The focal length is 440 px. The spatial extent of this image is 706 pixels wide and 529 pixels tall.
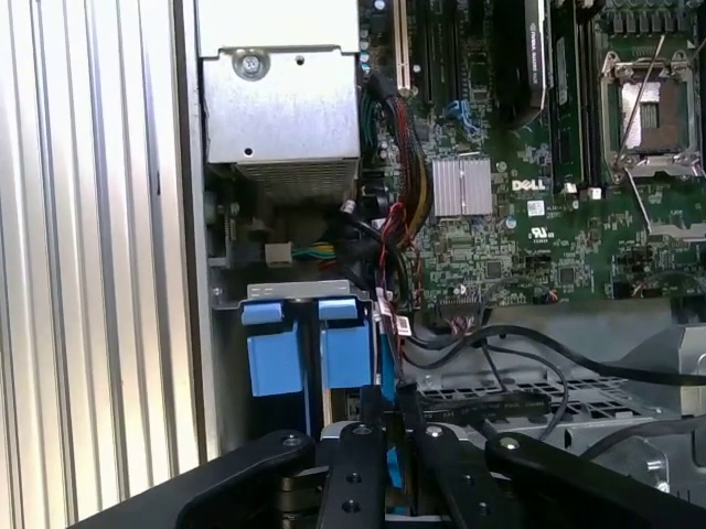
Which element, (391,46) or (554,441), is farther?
(391,46)

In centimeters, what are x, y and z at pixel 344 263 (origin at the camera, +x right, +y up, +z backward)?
(-0.5, 0.4, -27.0)

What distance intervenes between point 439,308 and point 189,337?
0.19 meters

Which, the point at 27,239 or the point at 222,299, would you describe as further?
the point at 27,239

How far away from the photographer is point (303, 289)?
18.9cm

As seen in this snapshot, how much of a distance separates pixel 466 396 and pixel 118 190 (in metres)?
0.30

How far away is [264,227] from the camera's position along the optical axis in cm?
24.8

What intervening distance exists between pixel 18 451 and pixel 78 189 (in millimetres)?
202

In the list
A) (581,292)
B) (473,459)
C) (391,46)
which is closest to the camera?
(473,459)

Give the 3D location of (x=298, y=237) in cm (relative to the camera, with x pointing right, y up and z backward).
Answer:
(-3.9, 2.4, -31.7)

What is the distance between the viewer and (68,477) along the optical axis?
327mm

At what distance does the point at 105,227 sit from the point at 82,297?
5.5 centimetres

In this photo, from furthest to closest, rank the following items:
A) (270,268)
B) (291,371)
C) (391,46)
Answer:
1. (391,46)
2. (270,268)
3. (291,371)

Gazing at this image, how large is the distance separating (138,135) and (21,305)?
0.509 feet

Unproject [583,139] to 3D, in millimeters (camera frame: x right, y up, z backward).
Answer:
(167, 95, -314)

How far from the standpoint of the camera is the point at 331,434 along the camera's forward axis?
0.11 meters

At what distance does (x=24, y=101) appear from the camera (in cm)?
32.3

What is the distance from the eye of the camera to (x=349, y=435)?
0.10 meters

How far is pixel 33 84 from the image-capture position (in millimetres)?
324

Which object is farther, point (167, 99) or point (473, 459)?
point (167, 99)

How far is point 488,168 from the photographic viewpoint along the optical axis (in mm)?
323

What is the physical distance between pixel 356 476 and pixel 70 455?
339 millimetres

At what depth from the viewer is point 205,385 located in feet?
0.58
